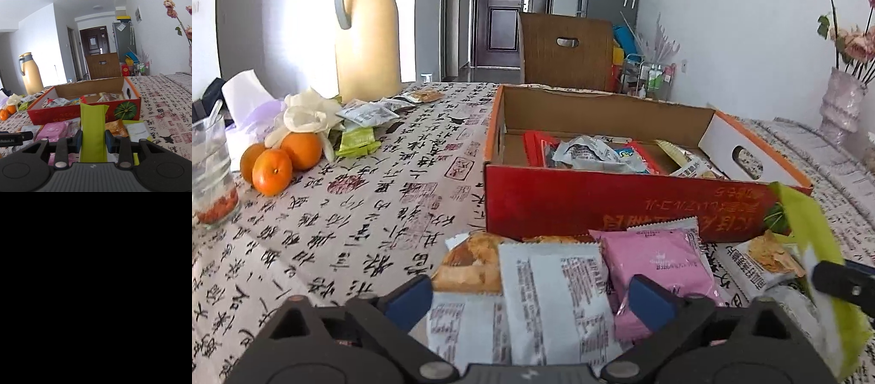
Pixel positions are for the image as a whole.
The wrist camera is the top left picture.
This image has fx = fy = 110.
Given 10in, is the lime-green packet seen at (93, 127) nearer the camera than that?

Yes

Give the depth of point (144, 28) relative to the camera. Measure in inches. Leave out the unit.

65.8

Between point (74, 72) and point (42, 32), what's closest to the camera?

point (42, 32)

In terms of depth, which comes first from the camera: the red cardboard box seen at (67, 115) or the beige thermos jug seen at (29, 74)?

red cardboard box

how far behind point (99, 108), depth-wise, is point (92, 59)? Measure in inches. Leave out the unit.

43.0

